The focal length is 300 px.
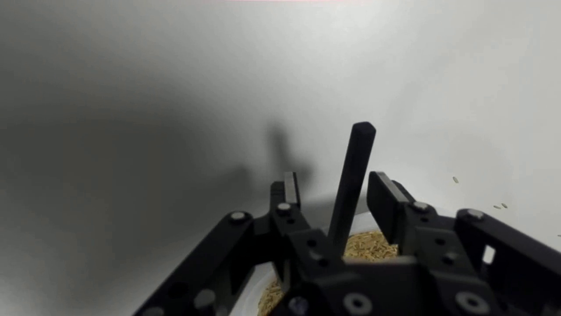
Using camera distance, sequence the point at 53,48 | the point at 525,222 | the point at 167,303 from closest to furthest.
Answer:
the point at 167,303
the point at 53,48
the point at 525,222

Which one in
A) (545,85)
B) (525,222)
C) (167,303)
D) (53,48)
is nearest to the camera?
(167,303)

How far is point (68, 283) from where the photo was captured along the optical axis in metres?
0.22

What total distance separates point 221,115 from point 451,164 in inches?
7.14

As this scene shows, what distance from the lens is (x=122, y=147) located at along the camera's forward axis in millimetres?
193

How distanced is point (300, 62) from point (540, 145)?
211 mm

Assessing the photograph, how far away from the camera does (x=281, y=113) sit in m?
0.20

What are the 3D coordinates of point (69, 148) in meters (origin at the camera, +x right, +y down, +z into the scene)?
(-0.129, -0.006, 0.188)

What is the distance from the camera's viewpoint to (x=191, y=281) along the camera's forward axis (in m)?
0.09

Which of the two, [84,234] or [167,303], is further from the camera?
[84,234]

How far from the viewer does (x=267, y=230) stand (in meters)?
0.12

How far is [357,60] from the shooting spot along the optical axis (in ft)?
0.65

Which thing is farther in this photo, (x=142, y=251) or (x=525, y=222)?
(x=525, y=222)

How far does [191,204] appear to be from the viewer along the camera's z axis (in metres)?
0.21

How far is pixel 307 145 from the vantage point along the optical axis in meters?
0.21

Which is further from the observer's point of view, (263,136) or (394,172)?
(394,172)

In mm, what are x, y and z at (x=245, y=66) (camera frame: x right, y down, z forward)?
(-19, -57, 188)

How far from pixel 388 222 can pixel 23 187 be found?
21.9cm

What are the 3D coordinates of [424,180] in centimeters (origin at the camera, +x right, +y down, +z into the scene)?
(11.8, 1.8, 23.8)

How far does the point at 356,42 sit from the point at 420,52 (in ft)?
0.15

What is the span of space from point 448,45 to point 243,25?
138mm

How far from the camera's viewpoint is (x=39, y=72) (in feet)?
0.56

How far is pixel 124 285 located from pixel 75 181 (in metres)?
0.09
